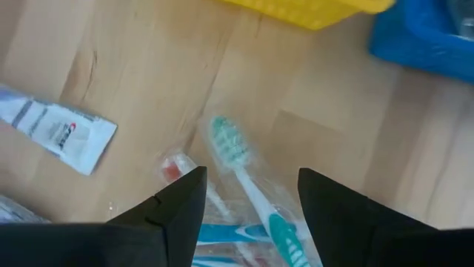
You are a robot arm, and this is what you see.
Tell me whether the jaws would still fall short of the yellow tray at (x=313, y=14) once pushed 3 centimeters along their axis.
Yes.
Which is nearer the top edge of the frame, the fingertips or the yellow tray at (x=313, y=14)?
The yellow tray at (x=313, y=14).
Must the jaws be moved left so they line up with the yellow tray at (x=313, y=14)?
No.
